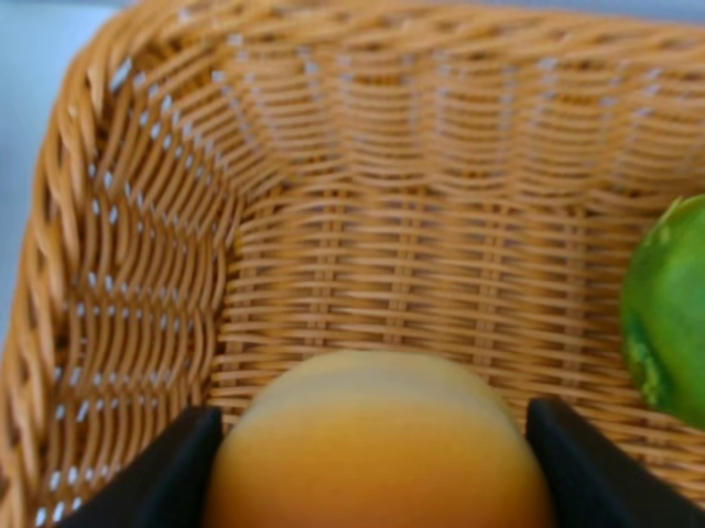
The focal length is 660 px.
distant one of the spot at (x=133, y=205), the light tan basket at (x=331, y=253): light tan basket at (x=331, y=253)
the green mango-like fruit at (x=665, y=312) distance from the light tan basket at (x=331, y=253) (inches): 3.7
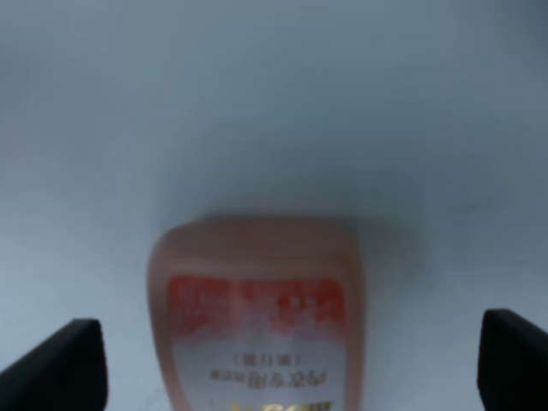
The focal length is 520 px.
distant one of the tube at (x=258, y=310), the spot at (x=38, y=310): spot at (x=38, y=310)
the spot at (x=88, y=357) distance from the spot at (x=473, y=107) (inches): 4.5
